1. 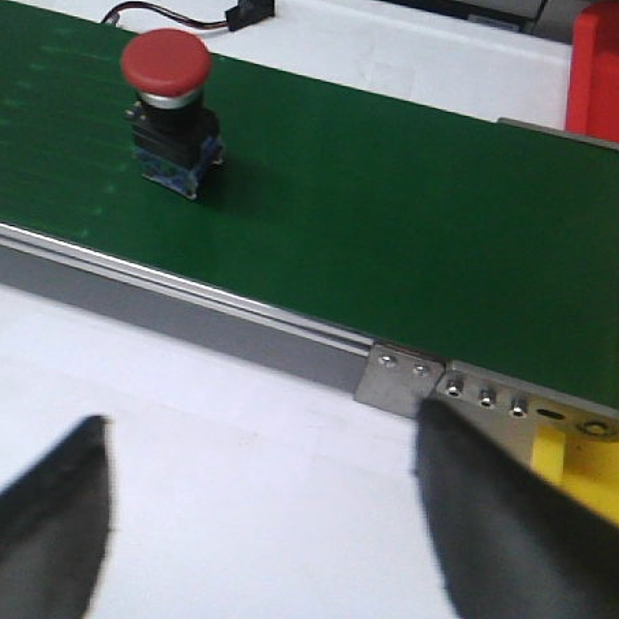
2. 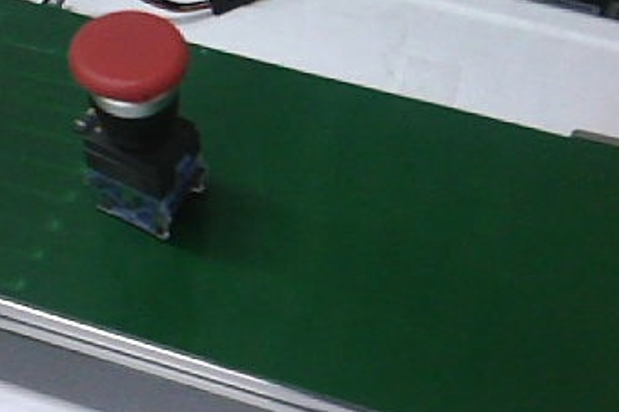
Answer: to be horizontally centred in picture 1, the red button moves right.
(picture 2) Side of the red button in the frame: left.
